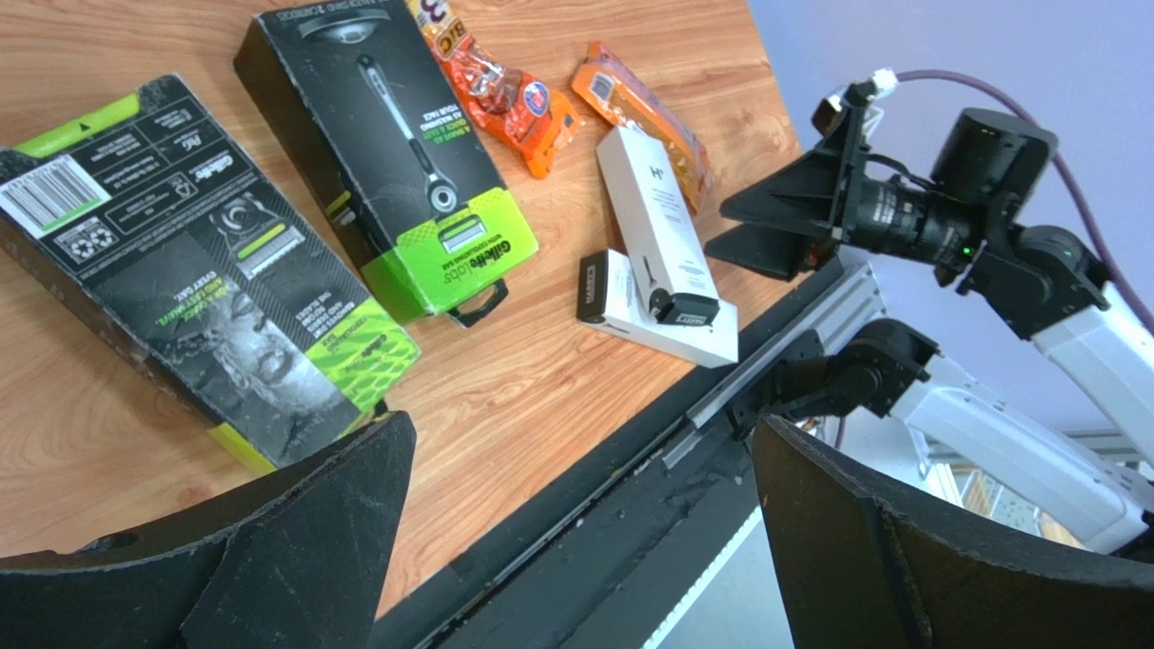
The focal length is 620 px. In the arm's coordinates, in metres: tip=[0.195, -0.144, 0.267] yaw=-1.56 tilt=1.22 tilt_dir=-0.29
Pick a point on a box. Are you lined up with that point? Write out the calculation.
Box: pixel (130, 206)
Going straight down, the gripper lands at: (293, 465)
Error right in the picture ≈ -0.095 m
Error up in the picture ≈ 0.106 m
Picture right, in the arm's axes = (cos(yaw), sin(yaw)) = (cos(-1.56), sin(-1.56)) = (0.011, -1.000)
Picture up, in the arm's axes = (-sin(yaw), cos(yaw)) = (1.000, 0.011)
Move = error right * picture right + error up * picture up = -0.095 * (0.011, -1.000) + 0.106 * (1.000, 0.011) = (0.105, 0.096) m
Target = tip + move = (0.195, -0.144) + (0.105, 0.096) = (0.300, -0.048) m
Distance to move = sqrt(0.105^2 + 0.096^2) = 0.142 m
Lined up (within 0.02 m)? 0.142 >= 0.02, so no
